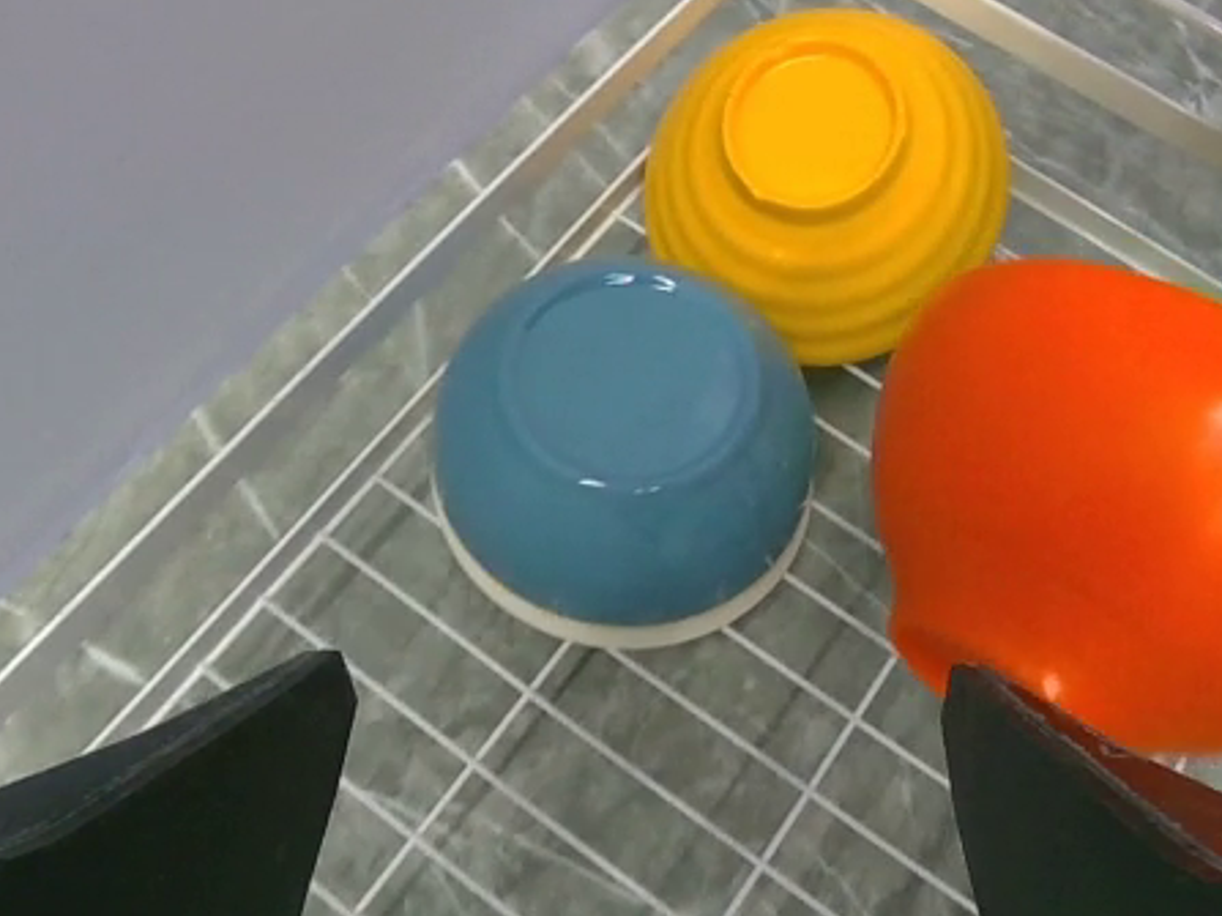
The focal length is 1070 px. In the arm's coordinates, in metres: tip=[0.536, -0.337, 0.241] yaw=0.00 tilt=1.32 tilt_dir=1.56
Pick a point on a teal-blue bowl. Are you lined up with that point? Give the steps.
Teal-blue bowl: at (624, 425)
Spot straight below the gripper: (624, 893)
Error right in the image ≈ -0.006 m
Error up in the image ≈ 0.107 m
Image right, in the arm's axes = (cos(yaw), sin(yaw)) = (cos(0.00), sin(0.00)) = (1.000, 0.000)
Image up, in the arm's axes = (-sin(yaw), cos(yaw)) = (0.000, 1.000)
Move = error right × image right + error up × image up = -0.006 × (1.000, 0.000) + 0.107 × (0.000, 1.000) = (-0.006, 0.107) m
New position = tip + move = (0.536, -0.337) + (-0.006, 0.107) = (0.530, -0.230) m
Distance to move = √((-0.006)² + 0.107²) = 0.107 m
Lined up (within 0.02 m)? 0.107 ≥ 0.02, so no
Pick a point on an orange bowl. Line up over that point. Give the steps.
Orange bowl: at (1141, 509)
Spot straight below the gripper: (624, 893)
Error right in the image ≈ 0.075 m
Error up in the image ≈ 0.029 m
Image right, in the arm's axes = (cos(yaw), sin(yaw)) = (cos(0.00), sin(0.00)) = (1.000, 0.000)
Image up, in the arm's axes = (-sin(yaw), cos(yaw)) = (0.000, 1.000)
Move = error right × image right + error up × image up = 0.075 × (1.000, 0.000) + 0.029 × (0.000, 1.000) = (0.075, 0.029) m
New position = tip + move = (0.536, -0.337) + (0.075, 0.029) = (0.611, -0.308) m
Distance to move = √(0.075² + 0.029²) = 0.080 m
Lined up before moving (within 0.02 m)? 0.080 ≥ 0.02, so no
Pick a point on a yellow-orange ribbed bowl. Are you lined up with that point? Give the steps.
Yellow-orange ribbed bowl: at (832, 165)
Spot straight below the gripper: (624, 893)
Error right in the image ≈ 0.054 m
Error up in the image ≈ 0.198 m
Image right, in the arm's axes = (cos(yaw), sin(yaw)) = (cos(0.00), sin(0.00)) = (1.000, 0.000)
Image up, in the arm's axes = (-sin(yaw), cos(yaw)) = (0.000, 1.000)
Move = error right × image right + error up × image up = 0.054 × (1.000, 0.000) + 0.198 × (0.000, 1.000) = (0.054, 0.198) m
New position = tip + move = (0.536, -0.337) + (0.054, 0.198) = (0.590, -0.139) m
Distance to move = √(0.054² + 0.198²) = 0.205 m
Lined up (within 0.02 m)? 0.205 ≥ 0.02, so no
